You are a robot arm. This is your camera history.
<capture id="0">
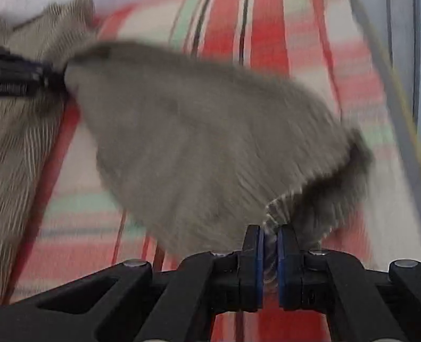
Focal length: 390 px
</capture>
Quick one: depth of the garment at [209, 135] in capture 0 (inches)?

8.4 in

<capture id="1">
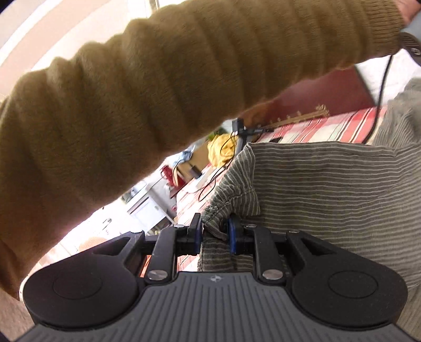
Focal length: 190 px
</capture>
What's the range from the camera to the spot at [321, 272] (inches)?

2.1 in

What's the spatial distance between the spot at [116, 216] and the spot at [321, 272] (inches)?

114.5 in

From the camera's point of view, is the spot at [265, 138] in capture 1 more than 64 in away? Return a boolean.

False

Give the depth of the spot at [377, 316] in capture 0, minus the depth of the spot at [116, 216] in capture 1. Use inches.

-96.4 in

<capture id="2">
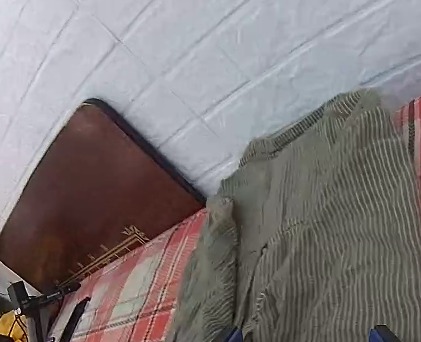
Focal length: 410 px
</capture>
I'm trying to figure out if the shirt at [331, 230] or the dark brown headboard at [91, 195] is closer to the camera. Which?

The shirt

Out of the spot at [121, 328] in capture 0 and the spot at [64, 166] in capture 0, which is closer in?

The spot at [121, 328] in capture 0

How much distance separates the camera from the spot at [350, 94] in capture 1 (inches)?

15.8 in

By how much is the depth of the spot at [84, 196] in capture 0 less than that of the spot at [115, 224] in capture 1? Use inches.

88.9 in

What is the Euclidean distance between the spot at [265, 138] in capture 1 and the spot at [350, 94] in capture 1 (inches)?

20.0 in

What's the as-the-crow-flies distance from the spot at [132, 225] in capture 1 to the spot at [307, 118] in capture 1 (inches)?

101.7 in

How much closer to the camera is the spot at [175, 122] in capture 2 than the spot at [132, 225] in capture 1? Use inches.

76.5 in

